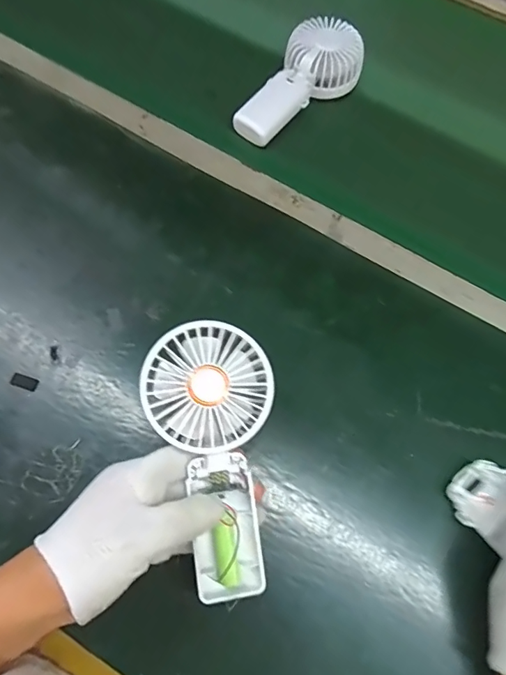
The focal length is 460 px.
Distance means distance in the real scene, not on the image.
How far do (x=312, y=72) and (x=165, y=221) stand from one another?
0.239 meters

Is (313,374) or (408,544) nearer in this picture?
(408,544)

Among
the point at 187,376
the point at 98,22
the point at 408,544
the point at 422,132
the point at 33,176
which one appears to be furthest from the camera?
the point at 98,22

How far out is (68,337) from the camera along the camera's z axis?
1.344 feet

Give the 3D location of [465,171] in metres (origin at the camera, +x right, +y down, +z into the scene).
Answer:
(0.321, -0.251, 0.700)

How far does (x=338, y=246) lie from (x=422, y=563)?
28.0 cm

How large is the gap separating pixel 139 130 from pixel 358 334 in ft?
1.042

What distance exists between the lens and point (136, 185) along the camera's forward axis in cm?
46.2

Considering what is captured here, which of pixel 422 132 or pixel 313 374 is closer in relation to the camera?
pixel 313 374

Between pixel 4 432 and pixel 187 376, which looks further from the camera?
pixel 4 432

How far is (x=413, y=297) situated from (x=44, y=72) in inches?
17.77

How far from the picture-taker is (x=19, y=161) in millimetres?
466

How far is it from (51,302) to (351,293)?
27.4 centimetres

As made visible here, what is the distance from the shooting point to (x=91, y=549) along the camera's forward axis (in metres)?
0.268

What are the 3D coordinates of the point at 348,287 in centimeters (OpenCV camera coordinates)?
(8.9, -4.6, 43.0)

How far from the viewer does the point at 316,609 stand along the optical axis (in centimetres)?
34.0

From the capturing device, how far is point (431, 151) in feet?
2.317

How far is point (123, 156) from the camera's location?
1.535ft

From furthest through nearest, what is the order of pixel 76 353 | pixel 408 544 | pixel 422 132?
pixel 422 132 → pixel 76 353 → pixel 408 544

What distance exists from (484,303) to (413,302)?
0.232 ft

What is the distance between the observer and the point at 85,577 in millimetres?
265

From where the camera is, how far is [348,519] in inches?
14.27

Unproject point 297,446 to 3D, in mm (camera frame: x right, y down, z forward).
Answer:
(37, 90, 382)
